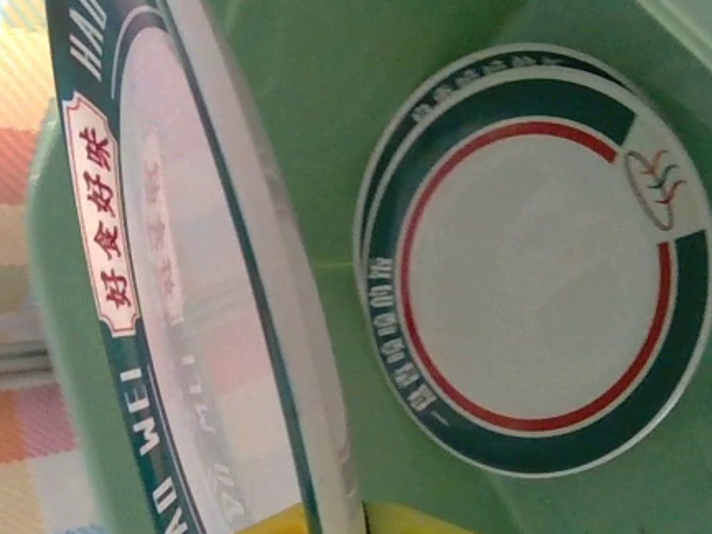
Question: Checking: how far is the flat plate at (536, 262) from the green-rimmed plate at (154, 309), in cm? Answer in JSON.
Answer: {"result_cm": 18.2}

Question: Can you tell me which is farther away, the green-rimmed plate at (154, 309) or the flat plate at (536, 262)? Answer in JSON.
Answer: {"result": "flat plate"}

Question: Tell me how far it is between the spot at pixel (117, 203) and the spot at pixel (683, 83). (in cm) Answer in JSON.
Answer: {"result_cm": 22.5}

Question: Find the distance between the spot at pixel (683, 83) and the camera. (in cm) Answer in JSON.
Answer: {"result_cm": 26.9}

Question: Measure how far the spot at pixel (459, 454) and the spot at pixel (638, 96) are from each other. (in cm) Answer in JSON.
Answer: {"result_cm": 17.4}

Question: i need the depth for the spot at pixel (117, 203)
(in cm) Answer in JSON.
Answer: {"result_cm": 18.5}

